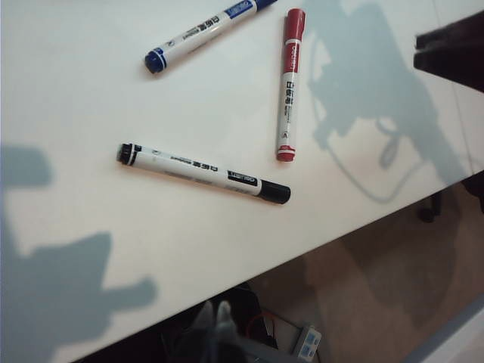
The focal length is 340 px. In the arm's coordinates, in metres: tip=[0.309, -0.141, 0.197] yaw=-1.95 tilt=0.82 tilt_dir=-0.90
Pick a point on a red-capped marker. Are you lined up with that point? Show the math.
Red-capped marker: at (296, 17)
Spot straight below the gripper: (121, 273)
Error right in the picture ~ 0.133 m
Error up in the picture ~ 0.232 m
Picture right, in the arm's axes = (cos(yaw), sin(yaw)) = (cos(-1.95), sin(-1.95)) = (-0.370, -0.929)
Picture up, in the arm's axes = (-sin(yaw), cos(yaw)) = (0.929, -0.370)
Move = error right * picture right + error up * picture up = 0.133 * (-0.370, -0.929) + 0.232 * (0.929, -0.370) = (0.166, -0.209) m
New position = tip + move = (0.309, -0.141) + (0.166, -0.209) = (0.475, -0.350) m
Distance to move = sqrt(0.166**2 + (-0.209)**2) = 0.267 m
Lined up (within 0.02 m)? 0.267 >= 0.02, so no
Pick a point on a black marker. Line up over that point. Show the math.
Black marker: at (134, 155)
Spot straight below the gripper: (121, 273)
Error right in the picture ~ -0.001 m
Error up in the picture ~ 0.080 m
Picture right, in the arm's axes = (cos(yaw), sin(yaw)) = (cos(-1.95), sin(-1.95)) = (-0.370, -0.929)
Picture up, in the arm's axes = (-sin(yaw), cos(yaw)) = (0.929, -0.370)
Move = error right * picture right + error up * picture up = -0.001 * (-0.370, -0.929) + 0.080 * (0.929, -0.370) = (0.075, -0.029) m
New position = tip + move = (0.309, -0.141) + (0.075, -0.029) = (0.384, -0.170) m
Distance to move = sqrt(0.075**2 + (-0.029)**2) = 0.080 m
Lined up already (within 0.02 m)? 0.080 >= 0.02, so no
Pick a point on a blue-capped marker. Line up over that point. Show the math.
Blue-capped marker: at (193, 38)
Spot straight below the gripper: (121, 273)
Error right in the picture ~ 0.036 m
Error up in the picture ~ 0.180 m
Picture right, in the arm's axes = (cos(yaw), sin(yaw)) = (cos(-1.95), sin(-1.95)) = (-0.370, -0.929)
Picture up, in the arm's axes = (-sin(yaw), cos(yaw)) = (0.929, -0.370)
Move = error right * picture right + error up * picture up = 0.036 * (-0.370, -0.929) + 0.180 * (0.929, -0.370) = (0.154, -0.100) m
New position = tip + move = (0.309, -0.141) + (0.154, -0.100) = (0.463, -0.241) m
Distance to move = sqrt(0.154**2 + (-0.100)**2) = 0.184 m
Lined up already (within 0.02 m)? 0.184 >= 0.02, so no
